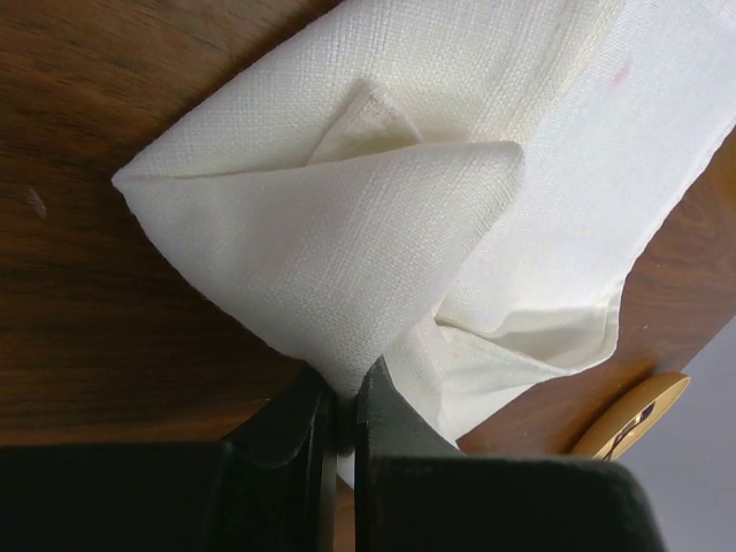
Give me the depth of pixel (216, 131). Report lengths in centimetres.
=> I'd say 9.0 centimetres.
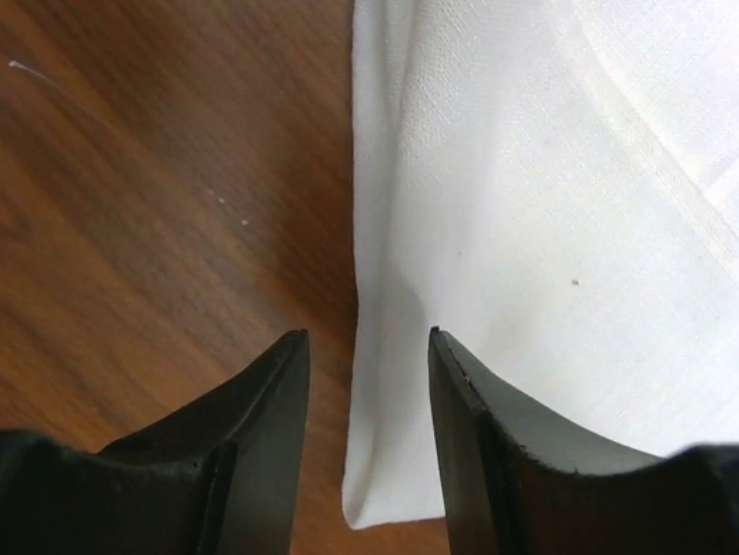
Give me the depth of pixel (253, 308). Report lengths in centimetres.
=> I'd say 19.1 centimetres.
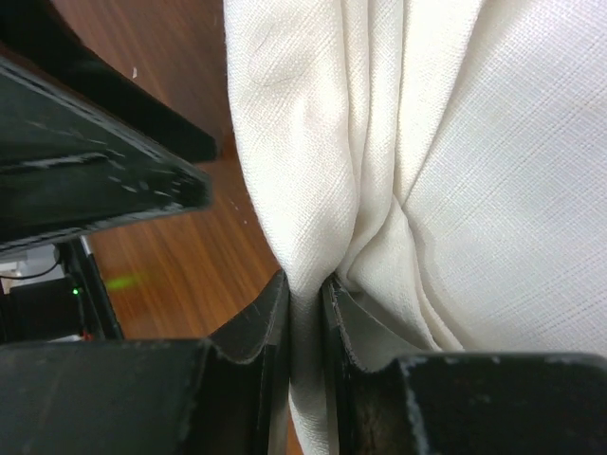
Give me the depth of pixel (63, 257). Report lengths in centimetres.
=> I'd say 43.1 centimetres.
